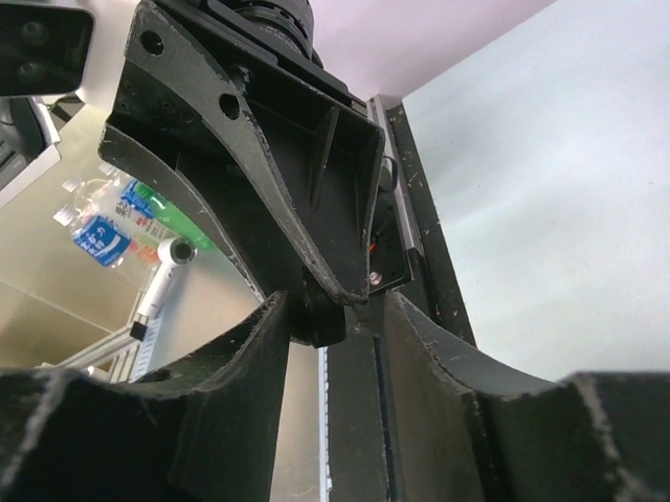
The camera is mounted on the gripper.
gripper tip distance to the cap near (319,314) - 0.3 in
